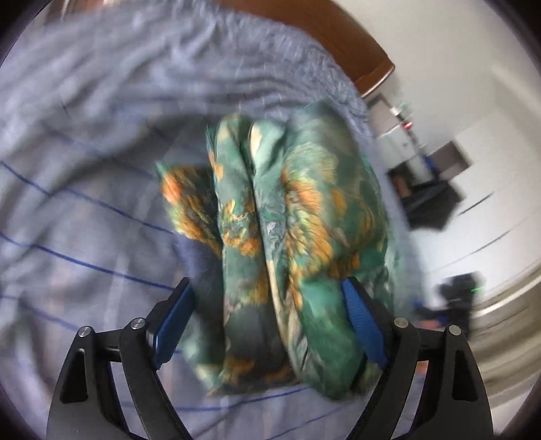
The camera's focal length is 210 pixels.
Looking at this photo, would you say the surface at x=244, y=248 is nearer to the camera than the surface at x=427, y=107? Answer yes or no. yes
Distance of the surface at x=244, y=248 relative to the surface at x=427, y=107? 98 inches
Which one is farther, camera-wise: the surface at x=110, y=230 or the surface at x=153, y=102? the surface at x=153, y=102
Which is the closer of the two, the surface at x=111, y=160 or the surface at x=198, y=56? the surface at x=111, y=160
